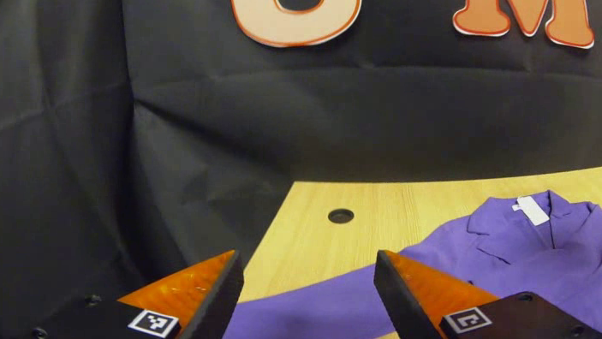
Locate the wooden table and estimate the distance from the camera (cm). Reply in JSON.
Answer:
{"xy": [348, 240], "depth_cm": 50.9}

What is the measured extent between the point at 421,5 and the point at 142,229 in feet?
3.090

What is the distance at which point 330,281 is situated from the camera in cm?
41.5

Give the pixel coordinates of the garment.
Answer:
(544,258)

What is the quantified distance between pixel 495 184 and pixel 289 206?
20.95 inches

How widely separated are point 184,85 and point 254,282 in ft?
1.738

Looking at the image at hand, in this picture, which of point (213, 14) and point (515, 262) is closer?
point (515, 262)

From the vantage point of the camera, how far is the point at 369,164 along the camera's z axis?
2.147 ft

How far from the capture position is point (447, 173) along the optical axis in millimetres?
620

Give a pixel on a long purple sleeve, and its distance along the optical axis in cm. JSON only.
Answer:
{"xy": [305, 319], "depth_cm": 34.5}

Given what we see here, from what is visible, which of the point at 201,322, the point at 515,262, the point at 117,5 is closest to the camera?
the point at 201,322

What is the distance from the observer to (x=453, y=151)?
577mm

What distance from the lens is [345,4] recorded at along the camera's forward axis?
16.76 inches

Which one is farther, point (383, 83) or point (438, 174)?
point (438, 174)

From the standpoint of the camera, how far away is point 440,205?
0.563 metres

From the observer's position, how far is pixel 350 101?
555 millimetres

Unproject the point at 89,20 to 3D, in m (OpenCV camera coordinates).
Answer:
(-0.503, -0.369, 0.400)

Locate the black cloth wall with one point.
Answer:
(38,79)

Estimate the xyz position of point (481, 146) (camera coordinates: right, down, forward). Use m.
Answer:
(0.431, -0.048, 0.550)

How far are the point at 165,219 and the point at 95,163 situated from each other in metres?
0.305

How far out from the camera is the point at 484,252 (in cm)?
39.8
